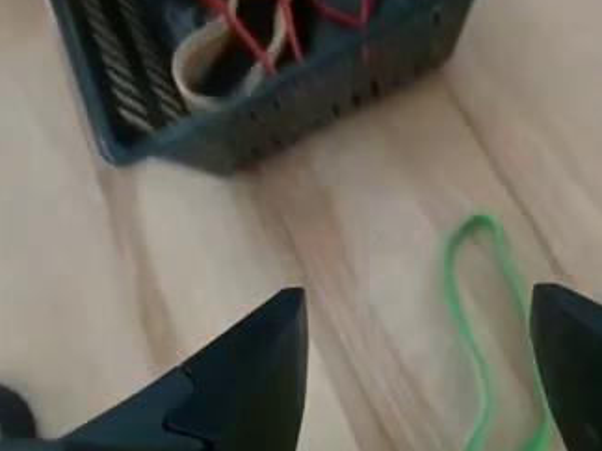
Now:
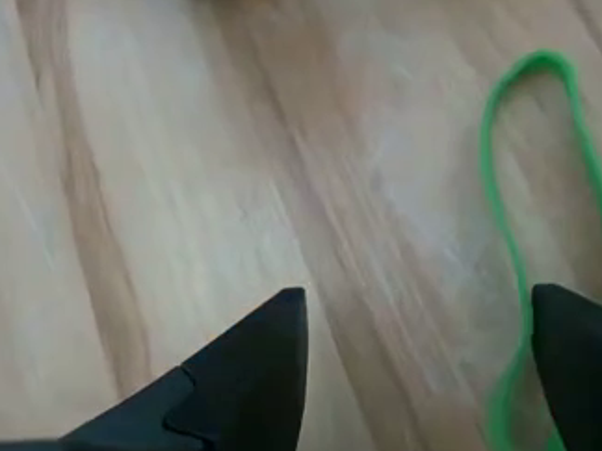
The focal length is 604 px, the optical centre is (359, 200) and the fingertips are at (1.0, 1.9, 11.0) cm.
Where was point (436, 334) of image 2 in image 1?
[420, 413]
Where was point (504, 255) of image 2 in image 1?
[466, 351]
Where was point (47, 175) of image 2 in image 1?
[128, 313]
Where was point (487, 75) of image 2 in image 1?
[443, 228]
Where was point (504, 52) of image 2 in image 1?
[453, 212]
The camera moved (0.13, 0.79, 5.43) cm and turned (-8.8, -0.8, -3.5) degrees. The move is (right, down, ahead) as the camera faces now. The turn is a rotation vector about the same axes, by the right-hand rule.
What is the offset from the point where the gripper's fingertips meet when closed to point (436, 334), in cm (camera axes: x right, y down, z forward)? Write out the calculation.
In image 1: (420, 413)
Lens distortion: small
Without the rotation = (420, 413) rotated by (8.8, 0.8, 3.5) degrees = (416, 317)
Disparity in x = 416 - 436 = -20 px
Pixels from centre = 416 - 359 = 57 px
Depth = (focal length · move right - pixels from centre · move ahead) / disparity = (604 · 0.13 - 57 · 5.43) / (-20) = (78.52 - 309.51) / (-20) = -230.99 / (-20) = 11.5 cm
Right of the camera = (x - centre x) · depth / focal length = (436 - 359) · 11.5 / 604 = 1.5 cm
Down from the camera = (y - centre y) · depth / focal length = (334 - 200) · 11.5 / 604 = 2.6 cm
Offset = (right, down, depth) - fingertips = (1.5, 2.6, 11.5) - (1.0, 1.9, 11.0) = (0.5, 0.7, 0.5) cm
Between the fingers? yes
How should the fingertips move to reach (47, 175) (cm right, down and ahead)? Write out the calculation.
In image 1: (128, 313)
Lens distortion: small
Without the rotation = (128, 313) rotated by (8.8, 0.8, 3.5) degrees = (137, 205)
Disparity in x = 137 - 47 = 90 px
Pixels from centre = 137 - 359 = -222 px
Depth = (focal length · move right - pixels from centre · move ahead) / disparity = (604 · 0.13 - (-222) · 5.43) / 90 = (78.52 - (-1205.46)) / 90 = 1283.98 / 90 = 14.3 cm
Right of the camera = (x - centre x) · depth / focal length = (47 - 359) · 14.3 / 604 = -7.4 cm
Down from the camera = (y - centre y) · depth / focal length = (175 - 200) · 14.3 / 604 = -0.6 cm
Offset = (right, down, depth) - fingertips = (-7.4, -0.6, 14.3) - (1.0, 1.9, 11.0) = (-8.4, -2.5, 3.3) cm
Between the fingers? no
